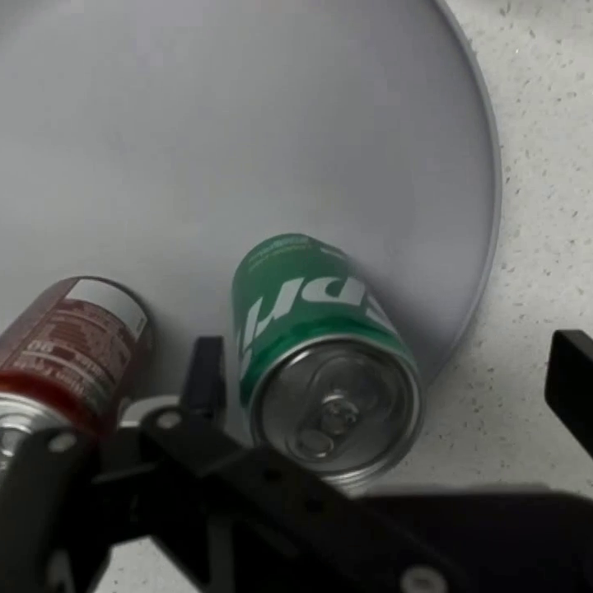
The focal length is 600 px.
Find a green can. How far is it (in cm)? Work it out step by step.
Position in the image: (329, 375)
Endpoints: (243, 409), (386, 316)
Apparent span = sqrt((386 - 243)**2 + (409 - 316)**2) = 171 px
Physical span ~ 5.4 cm
Distance = focal length * physical span / apparent span = 600 * 5.4 / 171 = 18.9 cm
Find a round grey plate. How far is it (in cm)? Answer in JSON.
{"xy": [101, 137], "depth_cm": 25.6}
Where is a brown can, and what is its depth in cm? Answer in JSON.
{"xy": [50, 377], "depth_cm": 18.6}
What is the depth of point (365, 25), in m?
0.247
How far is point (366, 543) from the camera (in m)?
0.076
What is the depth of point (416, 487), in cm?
32.2
